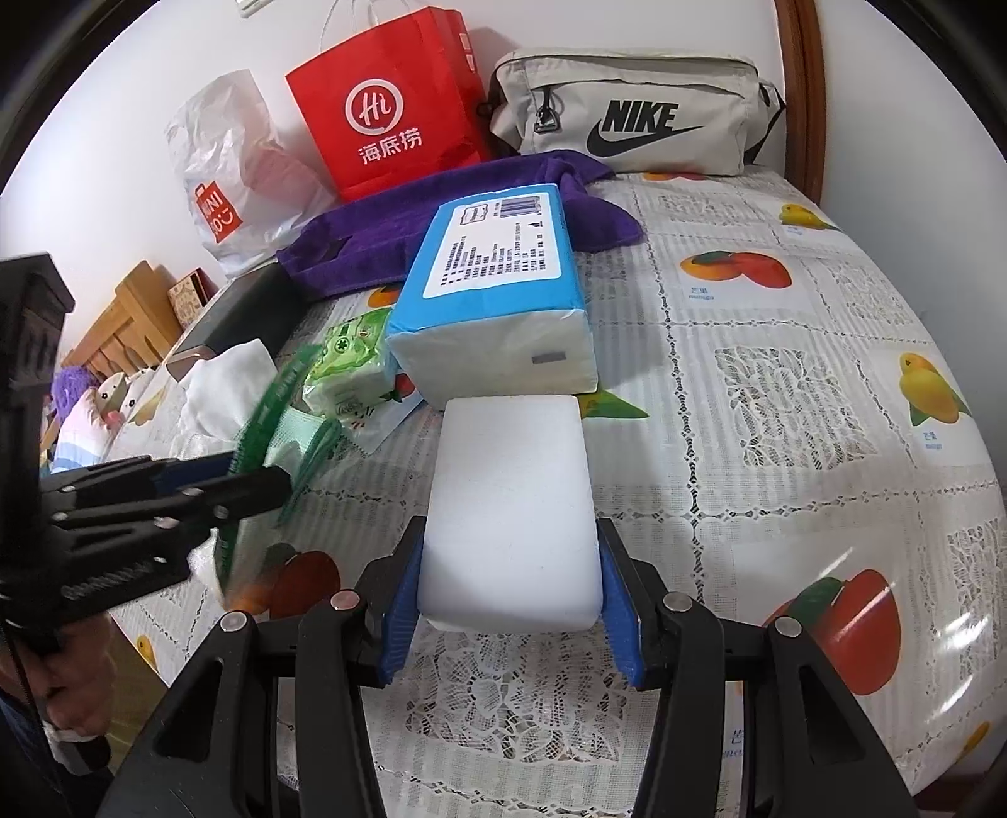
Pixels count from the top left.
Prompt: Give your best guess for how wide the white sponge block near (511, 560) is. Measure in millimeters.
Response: It measures about 49 mm.

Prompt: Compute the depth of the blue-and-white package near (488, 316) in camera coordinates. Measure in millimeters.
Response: 153 mm, roughly.

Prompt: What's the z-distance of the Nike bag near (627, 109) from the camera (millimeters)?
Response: 315 mm, roughly.

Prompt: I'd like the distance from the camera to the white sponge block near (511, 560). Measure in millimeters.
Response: About 101 mm from the camera.

